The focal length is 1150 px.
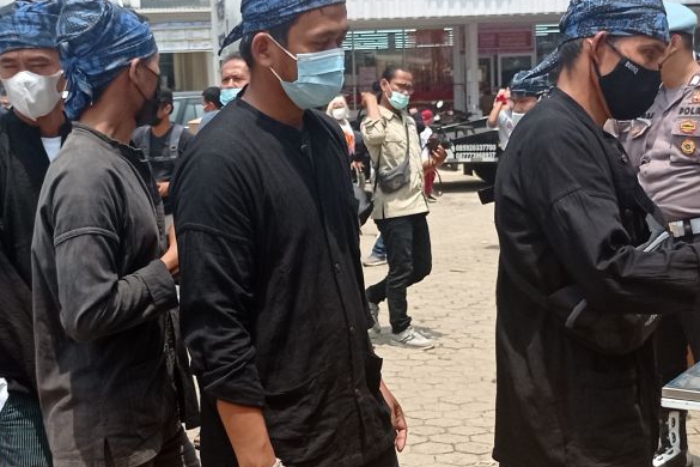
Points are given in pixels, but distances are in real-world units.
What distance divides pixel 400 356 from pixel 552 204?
218 inches

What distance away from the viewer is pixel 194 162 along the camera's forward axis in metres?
2.66

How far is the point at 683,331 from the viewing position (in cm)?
512

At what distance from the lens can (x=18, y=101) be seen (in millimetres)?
3379

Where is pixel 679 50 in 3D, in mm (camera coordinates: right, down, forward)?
(1397, -772, 5030)

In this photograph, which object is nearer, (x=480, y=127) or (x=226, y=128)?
(x=226, y=128)

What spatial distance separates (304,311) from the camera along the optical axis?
270 centimetres

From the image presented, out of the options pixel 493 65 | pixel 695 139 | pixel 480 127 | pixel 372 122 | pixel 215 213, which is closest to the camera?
pixel 215 213

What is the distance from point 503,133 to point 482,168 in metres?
4.17

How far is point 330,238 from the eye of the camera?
2.78 meters

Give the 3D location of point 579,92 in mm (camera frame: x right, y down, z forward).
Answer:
(537, -328, 2756)

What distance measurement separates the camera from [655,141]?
16.8 ft

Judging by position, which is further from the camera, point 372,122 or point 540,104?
point 372,122

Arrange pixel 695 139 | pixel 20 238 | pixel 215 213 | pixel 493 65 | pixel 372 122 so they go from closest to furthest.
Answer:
pixel 215 213
pixel 20 238
pixel 695 139
pixel 372 122
pixel 493 65

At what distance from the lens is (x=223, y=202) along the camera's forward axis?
2.58 metres

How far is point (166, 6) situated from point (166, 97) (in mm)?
24705

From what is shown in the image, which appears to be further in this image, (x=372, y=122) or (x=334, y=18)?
(x=372, y=122)

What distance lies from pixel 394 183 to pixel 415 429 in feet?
7.73

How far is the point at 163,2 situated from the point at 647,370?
26269 millimetres

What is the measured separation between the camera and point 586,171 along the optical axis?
8.39 ft

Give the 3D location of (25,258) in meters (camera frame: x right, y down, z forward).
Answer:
(-0.95, 0.07, 3.33)

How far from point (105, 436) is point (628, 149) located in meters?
3.16

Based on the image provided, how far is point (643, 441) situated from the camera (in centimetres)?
263
